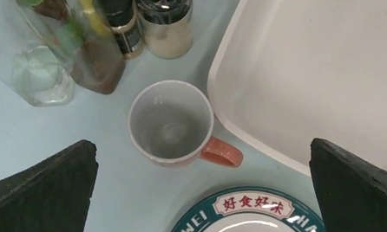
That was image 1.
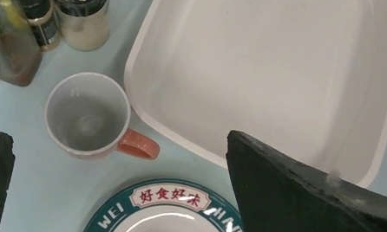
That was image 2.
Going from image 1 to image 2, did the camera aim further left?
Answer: no
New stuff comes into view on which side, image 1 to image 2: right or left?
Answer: right
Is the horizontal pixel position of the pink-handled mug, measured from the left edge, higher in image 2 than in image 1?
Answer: no
